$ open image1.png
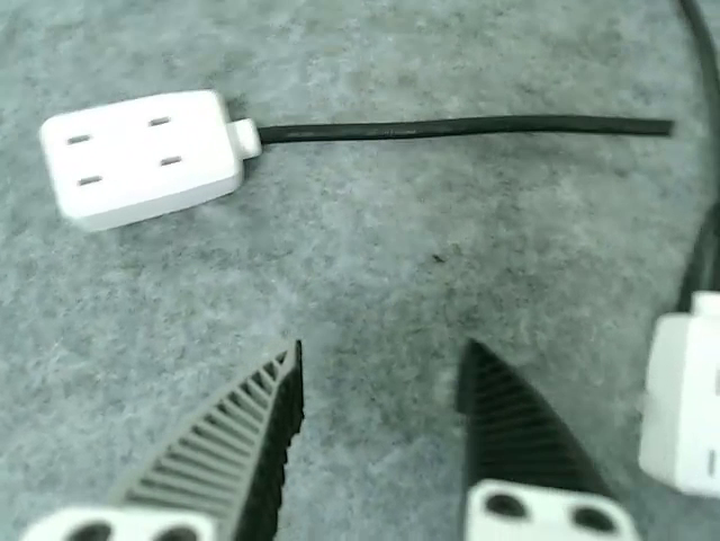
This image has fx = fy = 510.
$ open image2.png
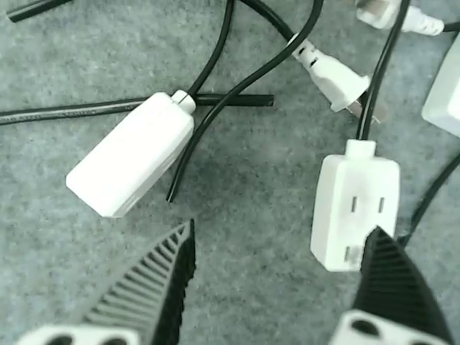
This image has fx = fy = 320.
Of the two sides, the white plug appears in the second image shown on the right.
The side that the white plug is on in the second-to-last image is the left.
